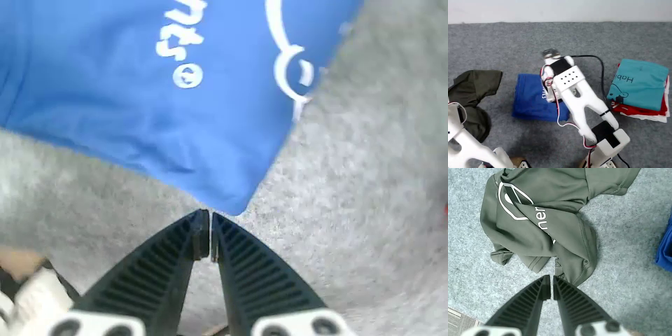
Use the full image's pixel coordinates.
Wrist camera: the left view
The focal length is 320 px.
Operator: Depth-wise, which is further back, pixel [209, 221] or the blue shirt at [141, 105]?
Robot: Of the pair pixel [209, 221] and the blue shirt at [141, 105], the one farther out is the blue shirt at [141, 105].
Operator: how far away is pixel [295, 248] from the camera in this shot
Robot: The z-distance from the camera to pixel [295, 248] is 24.5 cm.
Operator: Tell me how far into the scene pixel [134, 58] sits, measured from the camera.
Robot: Seen from the camera, pixel [134, 58] lies at a depth of 18.5 cm.
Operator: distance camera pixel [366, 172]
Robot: Pixel [366, 172] is at a depth of 21.4 cm.
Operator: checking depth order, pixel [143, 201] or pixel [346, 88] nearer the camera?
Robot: Comparing how far pixel [143, 201] and pixel [346, 88] are from the camera, the nearer is pixel [346, 88].
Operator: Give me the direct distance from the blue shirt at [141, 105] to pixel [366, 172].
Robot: The real-world distance between the blue shirt at [141, 105] and pixel [366, 172] is approximately 15.4 cm.
